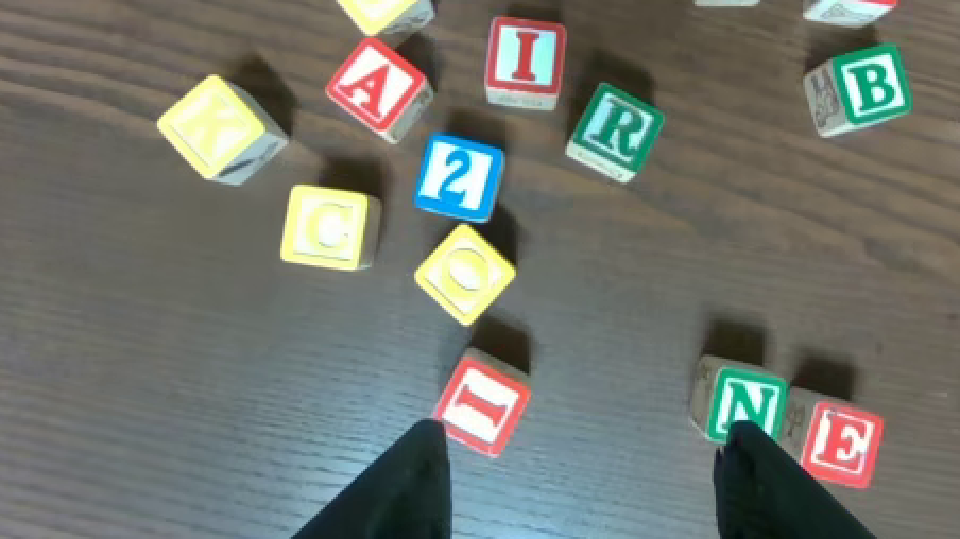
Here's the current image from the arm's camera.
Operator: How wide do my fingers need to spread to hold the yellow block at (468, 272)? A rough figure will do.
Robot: The yellow block at (468, 272): about 3 cm.
